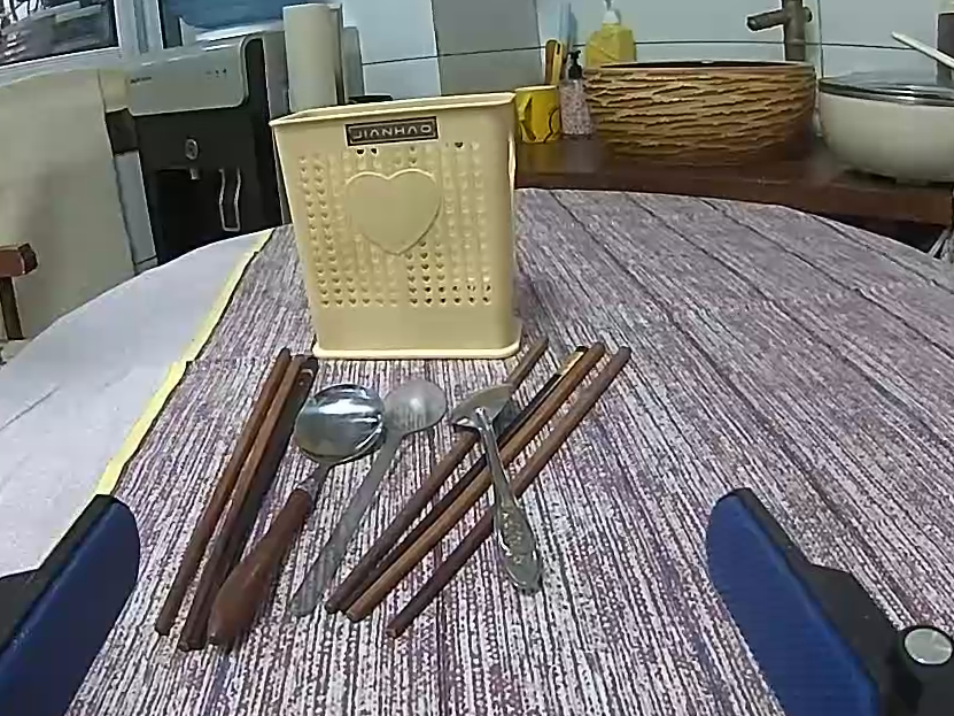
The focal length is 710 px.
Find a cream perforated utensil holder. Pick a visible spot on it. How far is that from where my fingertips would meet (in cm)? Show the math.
Where the fingertips would meet: at (424, 491), depth ≈ 12.9 cm
Cream perforated utensil holder: at (402, 193), depth ≈ 40.2 cm
Forward = object depth - fingertip depth = 40.2 - 12.9 = 27.3 cm
Right of the fingertips ≈ -1.1 cm
Down from the fingertips ≈ -9.5 cm
Total distance = sqrt(forward^2 + right^2 + down^2) = sqrt(27.3^2 + (-1.1)^2 + (-9.5)^2) = 28.9 cm
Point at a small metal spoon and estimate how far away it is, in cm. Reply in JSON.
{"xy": [338, 426], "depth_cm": 33.9}
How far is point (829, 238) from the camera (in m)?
0.579
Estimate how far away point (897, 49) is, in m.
1.015
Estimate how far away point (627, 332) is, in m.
0.442
